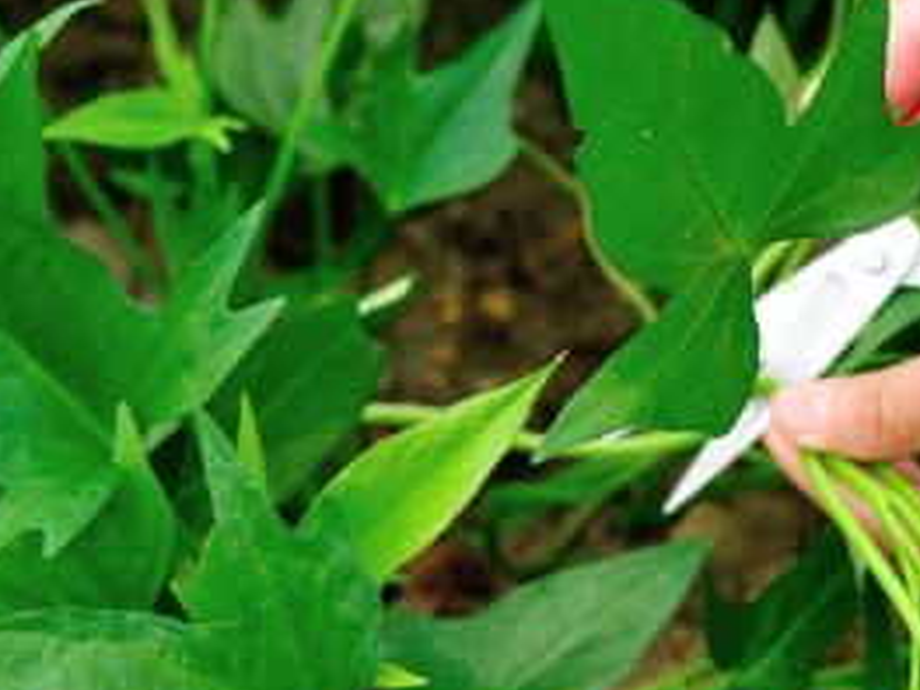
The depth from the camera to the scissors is 81.0 centimetres.
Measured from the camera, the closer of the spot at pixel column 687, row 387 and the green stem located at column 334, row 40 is the spot at pixel column 687, row 387.
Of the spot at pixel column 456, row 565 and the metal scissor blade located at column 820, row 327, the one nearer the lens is the metal scissor blade located at column 820, row 327.
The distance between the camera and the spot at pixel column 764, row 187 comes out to 68.2 centimetres.
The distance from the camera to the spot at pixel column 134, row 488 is 74.2 centimetres.
